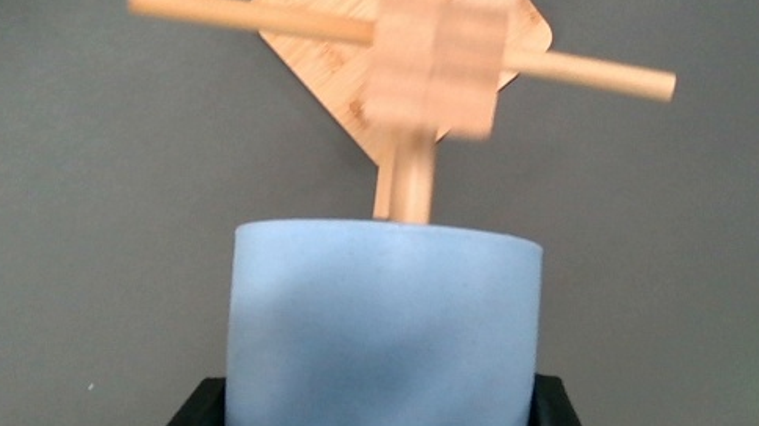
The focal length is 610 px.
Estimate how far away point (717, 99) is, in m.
0.468
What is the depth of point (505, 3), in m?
0.437
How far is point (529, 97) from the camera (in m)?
0.463
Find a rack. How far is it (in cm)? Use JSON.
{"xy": [406, 19], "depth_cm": 11.2}
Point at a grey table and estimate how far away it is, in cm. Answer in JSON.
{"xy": [58, 252], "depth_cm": 48.3}
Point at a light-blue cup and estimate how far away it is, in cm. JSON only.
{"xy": [380, 379], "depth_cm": 11.7}
